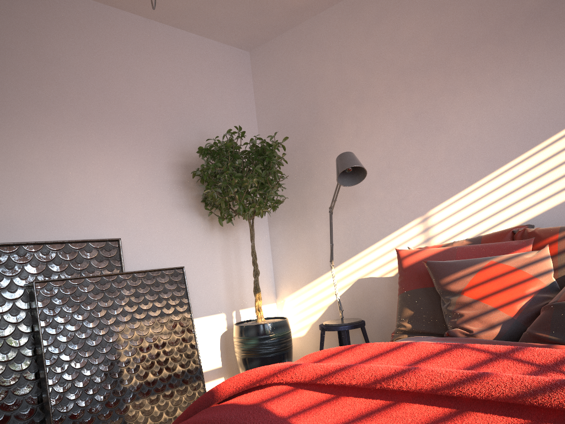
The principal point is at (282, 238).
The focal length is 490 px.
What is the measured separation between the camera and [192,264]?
12.3 feet

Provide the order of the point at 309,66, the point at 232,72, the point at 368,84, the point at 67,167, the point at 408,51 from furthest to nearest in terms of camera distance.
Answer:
the point at 232,72
the point at 309,66
the point at 368,84
the point at 408,51
the point at 67,167

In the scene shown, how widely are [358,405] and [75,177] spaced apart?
2.52m

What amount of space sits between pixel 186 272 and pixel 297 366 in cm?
231

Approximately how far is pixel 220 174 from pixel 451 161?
1567mm

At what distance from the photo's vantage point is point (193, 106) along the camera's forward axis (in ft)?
12.9

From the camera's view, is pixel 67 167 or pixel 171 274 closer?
pixel 67 167

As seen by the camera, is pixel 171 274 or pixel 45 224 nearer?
pixel 45 224

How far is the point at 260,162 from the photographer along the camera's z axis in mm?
3536

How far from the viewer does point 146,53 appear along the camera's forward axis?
3661mm

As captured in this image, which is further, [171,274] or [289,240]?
[289,240]

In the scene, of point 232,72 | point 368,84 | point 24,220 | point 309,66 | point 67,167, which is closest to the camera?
point 24,220

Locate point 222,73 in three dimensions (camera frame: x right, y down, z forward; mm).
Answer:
(-515, -1420, 4202)

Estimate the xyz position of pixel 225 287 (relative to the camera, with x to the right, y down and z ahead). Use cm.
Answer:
(-46, 39, 396)

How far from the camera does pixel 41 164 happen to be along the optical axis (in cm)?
301

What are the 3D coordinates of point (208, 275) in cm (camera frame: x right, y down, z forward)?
(-58, 29, 384)

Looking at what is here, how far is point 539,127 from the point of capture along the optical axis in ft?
9.35

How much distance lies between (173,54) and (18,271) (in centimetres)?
206

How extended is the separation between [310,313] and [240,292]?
61 centimetres

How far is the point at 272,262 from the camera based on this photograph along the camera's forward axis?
4.37 m

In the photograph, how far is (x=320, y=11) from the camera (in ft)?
12.7

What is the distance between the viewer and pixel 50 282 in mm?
2810

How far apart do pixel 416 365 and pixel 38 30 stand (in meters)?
3.04
